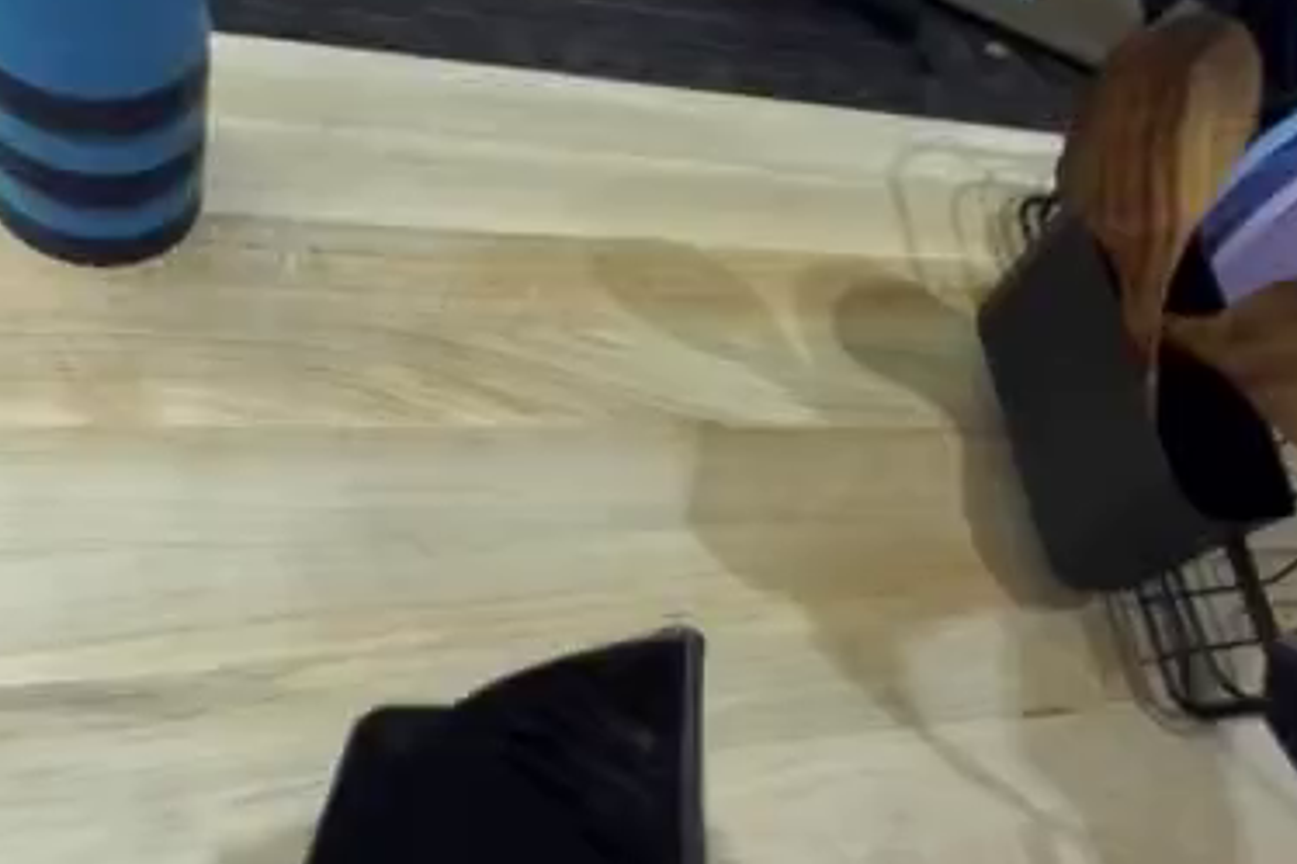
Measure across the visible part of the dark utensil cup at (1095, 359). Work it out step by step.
Actual size ≈ 14.3 cm
Edges: (1038, 238), (1189, 558)
Apparent size = √((1189 − 1038)² + (558 − 238)²) = 354 px
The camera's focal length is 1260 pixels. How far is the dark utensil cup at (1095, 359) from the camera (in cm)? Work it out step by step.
Distance = focal length × actual size ÷ apparent size = 1260 × 14.3 ÷ 354 = 50.9 cm
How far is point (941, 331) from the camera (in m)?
0.613
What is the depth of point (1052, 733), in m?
0.555
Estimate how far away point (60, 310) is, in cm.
45.6
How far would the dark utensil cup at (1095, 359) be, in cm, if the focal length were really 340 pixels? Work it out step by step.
Distance = focal length × actual size ÷ apparent size = 340 × 14.3 ÷ 354 = 13.7 cm
